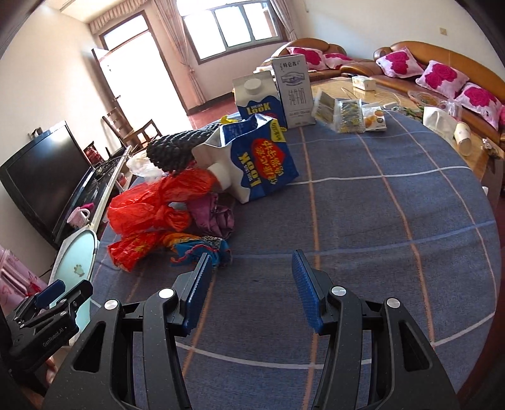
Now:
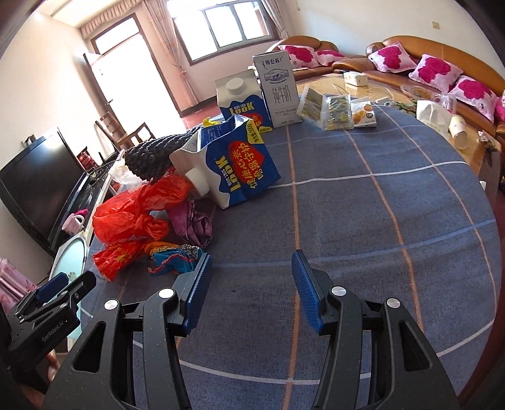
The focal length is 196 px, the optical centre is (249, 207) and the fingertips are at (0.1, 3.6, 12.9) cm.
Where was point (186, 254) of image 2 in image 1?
[209, 244]
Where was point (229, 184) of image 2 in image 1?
[250, 180]
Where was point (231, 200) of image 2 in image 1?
[251, 195]
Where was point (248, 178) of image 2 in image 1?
[269, 174]
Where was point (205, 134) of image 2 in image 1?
[226, 131]
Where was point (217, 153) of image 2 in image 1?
[240, 149]
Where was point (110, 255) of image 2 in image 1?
[128, 245]
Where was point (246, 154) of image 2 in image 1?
[269, 151]
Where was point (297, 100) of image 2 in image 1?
[311, 103]
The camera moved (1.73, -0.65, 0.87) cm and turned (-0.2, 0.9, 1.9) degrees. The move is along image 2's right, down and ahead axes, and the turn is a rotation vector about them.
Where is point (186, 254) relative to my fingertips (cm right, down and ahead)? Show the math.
Match in image 1: (209, 244)
Lens distortion: too large to triangulate
Depth by eye ≈ 15.5 cm
Right of the camera ≈ -5.3 cm
Down from the camera ≈ 3.9 cm
Offset = (right, down, depth) − fingertips = (-5.3, 3.9, 15.5) − (0.1, 3.6, 12.9) = (-5.4, 0.3, 2.6) cm
Would the fingertips close on that exact spot? no
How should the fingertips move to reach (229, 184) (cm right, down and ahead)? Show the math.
Match in image 1: (250, 180)
Lens distortion: small
Corrected for the turn = (250, 180) rotated by (0.2, -0.9, -1.9) degrees = (246, 179)
Shift in x = 246 − 229 = 17 px
Pixels from centre = 246 − 249 = -3 px
Depth = (focal length × move right − pixels from centre × move ahead) / shift = (196 × 1.73 − (-3) × 0.87) / 17 = (339.08 − (-2.61)) / 17 = 341.69 / 17 = 20.1 cm
Right of the camera = (x − centre x) × depth / focal length = (229 − 249) × 20.1 / 196 = -2.1 cm
Down from the camera = (y − centre y) × depth / focal length = (184 − 207) × 20.1 / 196 = -2.4 cm
Offset = (right, down, depth) − fingertips = (-2.1, -2.4, 20.1) − (0.1, 3.6, 12.9) = (-2.2, -6.0, 7.2) cm
Would the fingertips close on that exact spot? no
